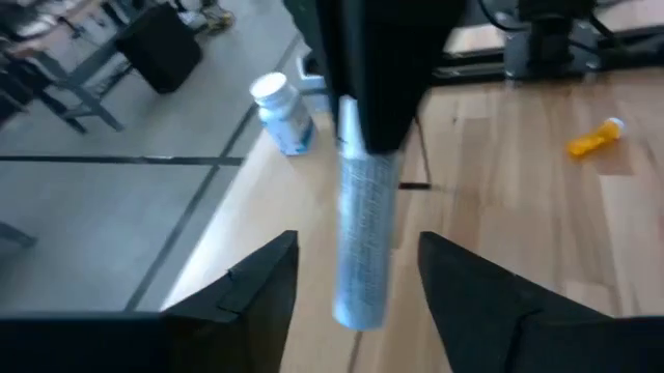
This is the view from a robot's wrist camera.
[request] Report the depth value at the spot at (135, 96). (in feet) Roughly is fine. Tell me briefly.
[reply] 11 feet.
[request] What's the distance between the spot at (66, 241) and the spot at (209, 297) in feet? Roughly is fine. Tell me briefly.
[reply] The distance is about 9 feet.
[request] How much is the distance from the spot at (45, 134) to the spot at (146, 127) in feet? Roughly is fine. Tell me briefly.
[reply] Just about 5 feet.
